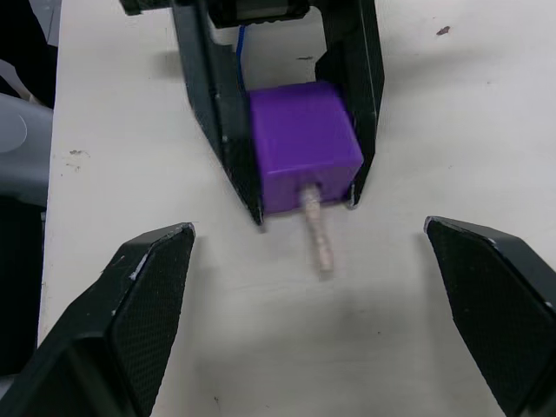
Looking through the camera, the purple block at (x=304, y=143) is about 0.097m away.
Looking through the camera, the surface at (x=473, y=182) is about 0.115m away.
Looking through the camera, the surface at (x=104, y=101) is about 0.131m away.
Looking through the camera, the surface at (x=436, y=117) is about 0.124m away.
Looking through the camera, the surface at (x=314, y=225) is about 0.105m away.
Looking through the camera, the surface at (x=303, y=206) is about 0.104m away.
